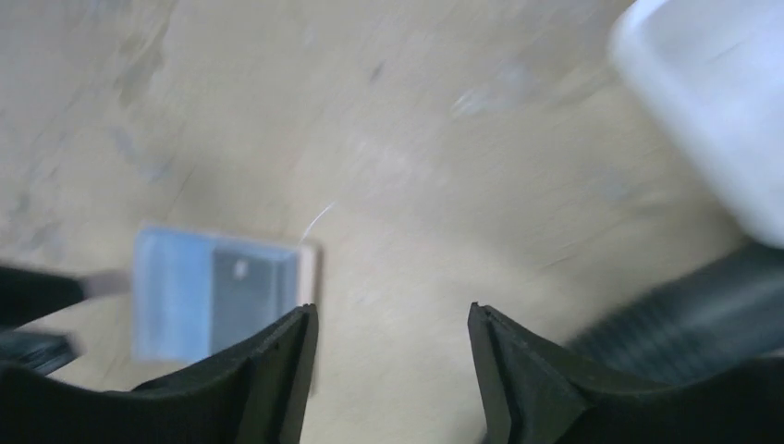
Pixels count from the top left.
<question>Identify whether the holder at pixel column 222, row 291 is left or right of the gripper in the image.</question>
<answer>It's left for the holder at pixel column 222, row 291.</answer>
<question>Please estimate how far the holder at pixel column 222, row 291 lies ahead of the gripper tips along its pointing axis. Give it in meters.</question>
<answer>About 0.094 meters along the axis.</answer>
